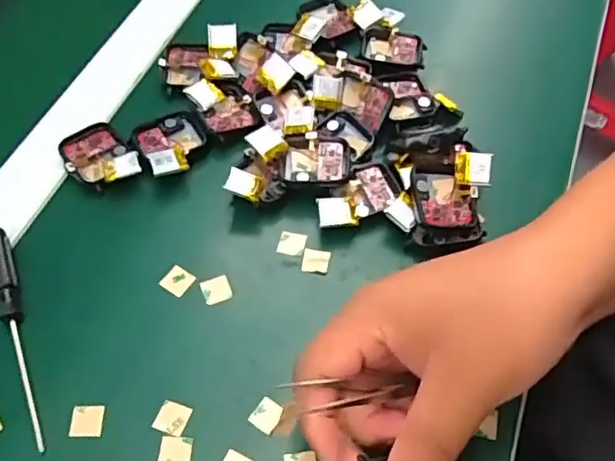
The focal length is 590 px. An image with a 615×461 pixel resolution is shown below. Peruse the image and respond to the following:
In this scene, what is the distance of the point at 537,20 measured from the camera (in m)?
0.851

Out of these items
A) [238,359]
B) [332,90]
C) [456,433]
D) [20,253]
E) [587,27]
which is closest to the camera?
[456,433]

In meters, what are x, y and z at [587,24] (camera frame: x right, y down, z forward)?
(0.403, -0.294, 0.873)

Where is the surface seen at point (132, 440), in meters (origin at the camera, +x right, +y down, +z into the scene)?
(-0.086, 0.104, 0.284)

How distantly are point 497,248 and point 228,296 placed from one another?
151 millimetres

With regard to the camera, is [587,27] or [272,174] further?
[587,27]

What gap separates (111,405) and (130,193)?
13.5 centimetres

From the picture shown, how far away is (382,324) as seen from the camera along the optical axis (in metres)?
0.245

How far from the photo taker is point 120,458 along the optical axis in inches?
10.98

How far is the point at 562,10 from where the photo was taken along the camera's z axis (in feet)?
2.769

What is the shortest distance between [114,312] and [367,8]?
28.1 centimetres

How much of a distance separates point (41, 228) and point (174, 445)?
156 millimetres

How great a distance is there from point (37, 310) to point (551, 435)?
27.4 centimetres

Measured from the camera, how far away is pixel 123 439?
28.5 cm

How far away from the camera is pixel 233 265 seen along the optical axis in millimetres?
344

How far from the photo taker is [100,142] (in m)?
0.383

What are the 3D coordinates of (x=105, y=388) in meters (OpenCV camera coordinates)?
(-0.104, 0.082, 0.301)

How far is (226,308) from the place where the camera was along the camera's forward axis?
325 millimetres

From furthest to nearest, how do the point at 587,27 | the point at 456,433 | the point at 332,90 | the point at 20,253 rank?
the point at 587,27
the point at 332,90
the point at 20,253
the point at 456,433

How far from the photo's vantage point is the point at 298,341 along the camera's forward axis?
315mm

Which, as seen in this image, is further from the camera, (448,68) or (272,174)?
(448,68)

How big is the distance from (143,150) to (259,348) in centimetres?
15.1

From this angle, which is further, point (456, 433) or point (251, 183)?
point (251, 183)
